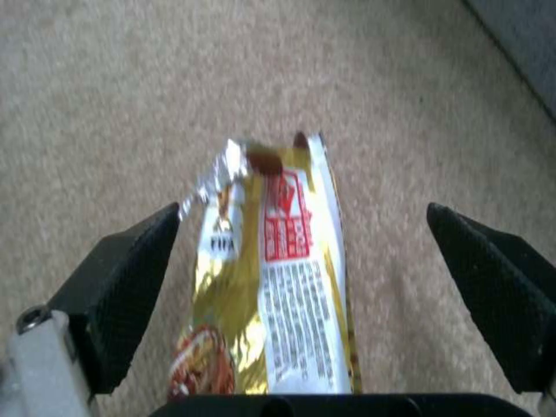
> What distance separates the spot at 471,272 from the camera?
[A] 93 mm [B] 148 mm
A
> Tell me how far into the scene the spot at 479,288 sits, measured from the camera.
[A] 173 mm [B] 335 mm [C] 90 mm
C
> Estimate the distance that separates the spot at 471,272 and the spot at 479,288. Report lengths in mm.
5 mm
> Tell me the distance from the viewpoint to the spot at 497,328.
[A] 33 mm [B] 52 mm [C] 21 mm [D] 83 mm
D
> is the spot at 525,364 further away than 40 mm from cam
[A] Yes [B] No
A
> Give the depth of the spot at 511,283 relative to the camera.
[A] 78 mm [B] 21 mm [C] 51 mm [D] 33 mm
A
